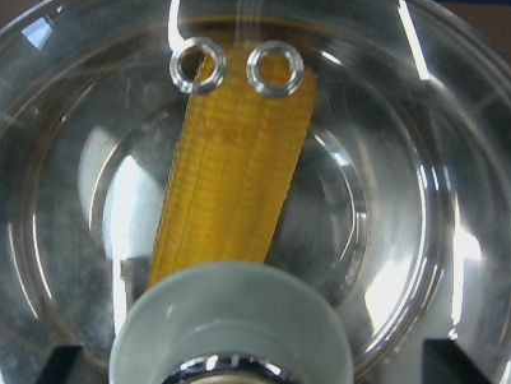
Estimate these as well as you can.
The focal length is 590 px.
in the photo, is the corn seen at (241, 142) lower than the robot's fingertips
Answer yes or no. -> No
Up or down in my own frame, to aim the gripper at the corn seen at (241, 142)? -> up
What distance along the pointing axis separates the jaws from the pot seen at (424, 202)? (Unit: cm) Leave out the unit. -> 10.3
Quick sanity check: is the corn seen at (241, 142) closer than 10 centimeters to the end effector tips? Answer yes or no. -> Yes
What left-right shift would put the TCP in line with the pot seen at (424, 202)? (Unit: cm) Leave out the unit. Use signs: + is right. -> 8.5
